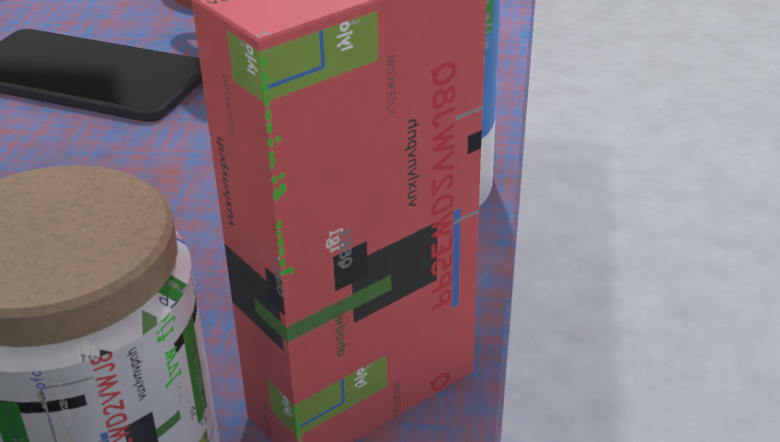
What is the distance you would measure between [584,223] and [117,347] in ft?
5.56

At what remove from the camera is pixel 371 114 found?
0.35 metres

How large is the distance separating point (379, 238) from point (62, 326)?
0.11m

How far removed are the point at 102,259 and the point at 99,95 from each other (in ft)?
1.08

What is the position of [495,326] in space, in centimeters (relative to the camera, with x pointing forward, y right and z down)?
(47.7, 4.7, 4.7)

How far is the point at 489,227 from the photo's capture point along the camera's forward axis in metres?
0.54

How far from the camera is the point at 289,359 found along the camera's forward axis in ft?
1.23

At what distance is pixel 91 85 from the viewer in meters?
0.65

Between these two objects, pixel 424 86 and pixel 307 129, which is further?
pixel 424 86

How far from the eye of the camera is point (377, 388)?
41.6 cm

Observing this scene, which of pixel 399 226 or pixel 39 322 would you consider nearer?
pixel 39 322

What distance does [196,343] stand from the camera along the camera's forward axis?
366 millimetres

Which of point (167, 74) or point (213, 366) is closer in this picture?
point (213, 366)

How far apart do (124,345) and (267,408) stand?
97mm

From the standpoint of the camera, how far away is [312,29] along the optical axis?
31.5 centimetres

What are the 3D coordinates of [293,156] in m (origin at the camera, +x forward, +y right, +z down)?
(0.333, -0.030, -0.020)

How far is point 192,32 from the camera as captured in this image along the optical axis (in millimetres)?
723
